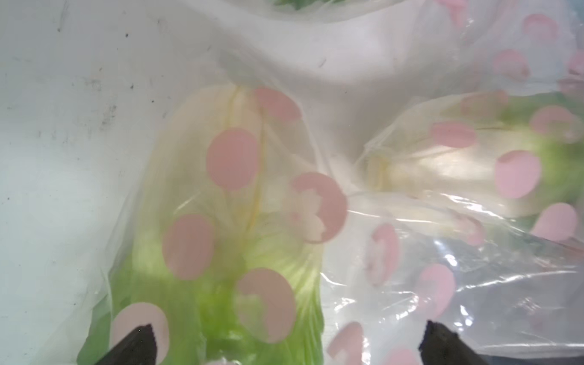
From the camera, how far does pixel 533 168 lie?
6.12 inches

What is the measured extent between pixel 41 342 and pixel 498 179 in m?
0.289

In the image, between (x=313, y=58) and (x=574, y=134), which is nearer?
(x=574, y=134)

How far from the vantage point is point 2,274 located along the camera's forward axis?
176 mm

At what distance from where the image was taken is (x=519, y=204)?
157 mm

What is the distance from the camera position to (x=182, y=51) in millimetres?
192

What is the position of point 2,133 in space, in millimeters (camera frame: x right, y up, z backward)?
(-173, 27, -170)

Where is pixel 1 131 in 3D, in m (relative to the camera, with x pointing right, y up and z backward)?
(-0.173, 0.029, -0.169)

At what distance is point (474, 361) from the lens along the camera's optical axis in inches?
3.00

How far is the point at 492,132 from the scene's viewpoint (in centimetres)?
16.3

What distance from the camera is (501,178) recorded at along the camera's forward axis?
153 mm

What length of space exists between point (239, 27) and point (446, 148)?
154 mm

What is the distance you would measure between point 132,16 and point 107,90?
0.047 meters

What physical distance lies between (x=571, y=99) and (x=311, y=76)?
0.162 metres

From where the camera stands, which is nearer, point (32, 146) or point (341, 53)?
point (32, 146)

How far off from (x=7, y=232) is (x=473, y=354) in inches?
9.56

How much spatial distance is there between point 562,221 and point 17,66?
12.89 inches

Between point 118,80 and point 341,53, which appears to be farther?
point 341,53

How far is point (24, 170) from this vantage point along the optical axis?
174 millimetres

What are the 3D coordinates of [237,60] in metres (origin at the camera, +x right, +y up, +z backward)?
(-0.039, 0.080, -0.201)

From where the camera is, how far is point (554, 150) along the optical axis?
159mm
